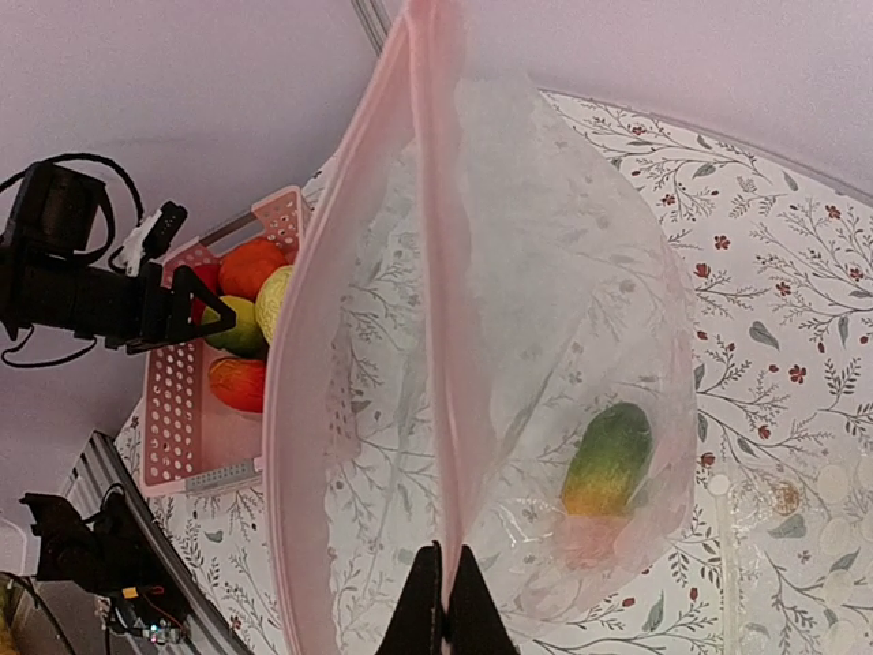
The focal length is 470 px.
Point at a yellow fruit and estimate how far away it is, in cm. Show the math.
Pixel: (265, 306)
Edges: (261, 329), (280, 268)
Size in pixels = sqrt((280 - 261)^2 + (329 - 268)^2) = 64 px
Actual size: about 6.2 cm
Distance from the camera = focal length * actual size / size in pixels = 470 * 6.2 / 64 = 45.5 cm
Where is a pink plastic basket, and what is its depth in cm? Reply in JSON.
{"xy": [201, 444], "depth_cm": 45.1}
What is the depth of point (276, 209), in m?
0.480
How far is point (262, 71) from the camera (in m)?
0.530
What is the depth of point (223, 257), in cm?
51.0
